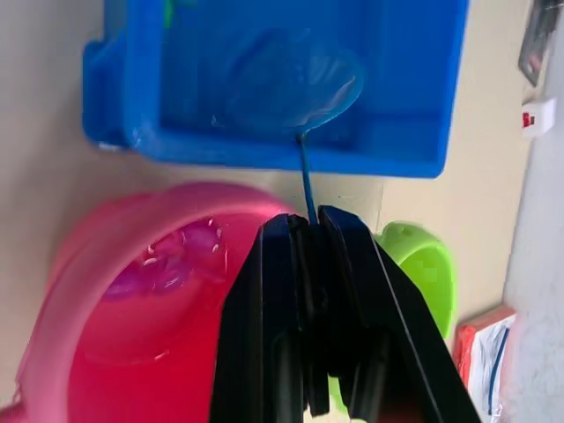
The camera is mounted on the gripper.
Tell me how much more distant the point at (384,43) is than the point at (151,129). No need to be exact. Reply in plain English.
Something like 14 centimetres.
Depth to the point at (285,271), please. No need to be exact. Reply in plain English.
Depth: 7 centimetres.
Is the point at (40,259) or is the point at (441,310) the farther one from the camera? Reply in plain English.
The point at (441,310) lies farther out.
I'm trying to tell which is farther from the camera, the point at (552,53) or the point at (147,317). Reply in plain English.
The point at (552,53) is more distant.
